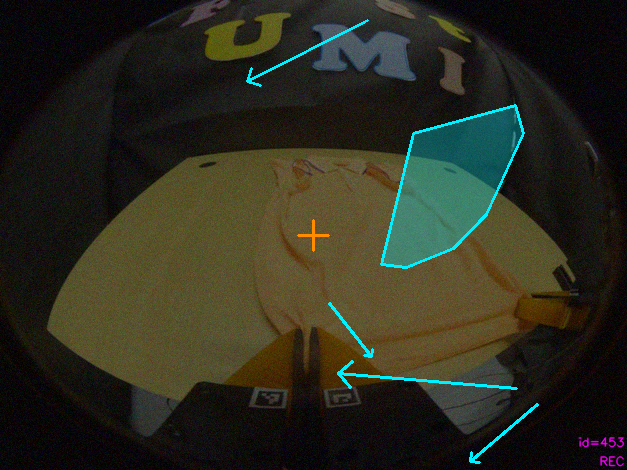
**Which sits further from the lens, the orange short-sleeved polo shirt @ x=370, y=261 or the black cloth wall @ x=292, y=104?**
The black cloth wall.

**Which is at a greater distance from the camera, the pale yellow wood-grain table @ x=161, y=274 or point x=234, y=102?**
Point x=234, y=102.

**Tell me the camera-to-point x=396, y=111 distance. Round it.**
24 inches.

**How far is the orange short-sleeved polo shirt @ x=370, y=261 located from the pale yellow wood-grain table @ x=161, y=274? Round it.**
11 inches.

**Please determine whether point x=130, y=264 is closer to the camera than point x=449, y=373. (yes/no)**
No.

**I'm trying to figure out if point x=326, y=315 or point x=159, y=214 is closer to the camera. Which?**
Point x=326, y=315.

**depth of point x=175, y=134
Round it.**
24 inches.

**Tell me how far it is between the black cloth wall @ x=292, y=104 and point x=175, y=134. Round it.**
19 inches.

